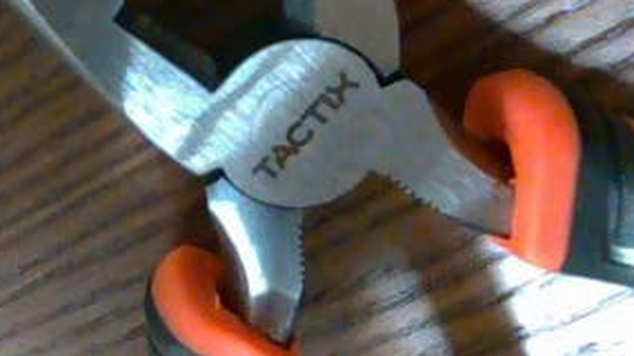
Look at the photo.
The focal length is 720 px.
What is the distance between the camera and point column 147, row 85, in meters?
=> Somewhere near 0.062 meters.
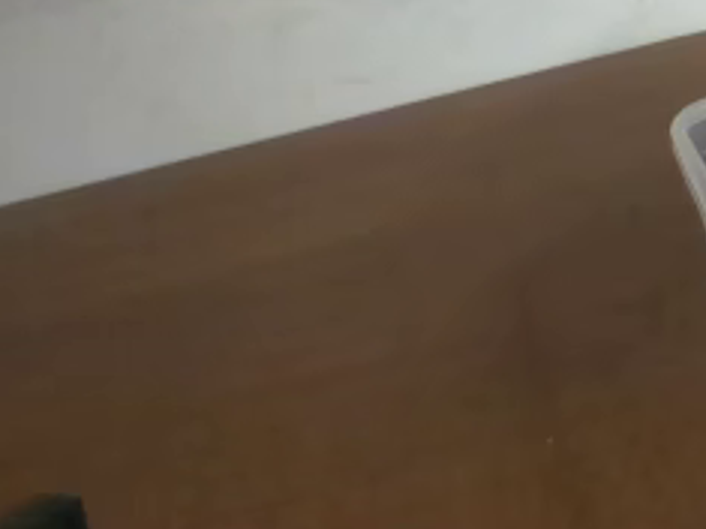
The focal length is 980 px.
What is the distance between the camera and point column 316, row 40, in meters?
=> Somewhere near 0.606 meters.
